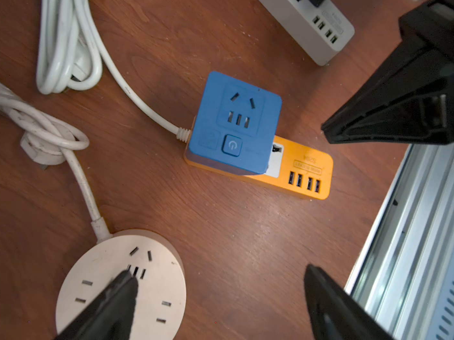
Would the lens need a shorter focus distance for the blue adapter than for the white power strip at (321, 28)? Yes
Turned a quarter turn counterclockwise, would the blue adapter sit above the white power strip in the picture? No
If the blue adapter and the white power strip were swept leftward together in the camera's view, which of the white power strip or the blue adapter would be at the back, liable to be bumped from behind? The white power strip
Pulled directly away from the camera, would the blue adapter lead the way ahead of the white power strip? No
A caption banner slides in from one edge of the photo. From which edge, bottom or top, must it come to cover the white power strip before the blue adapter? Top
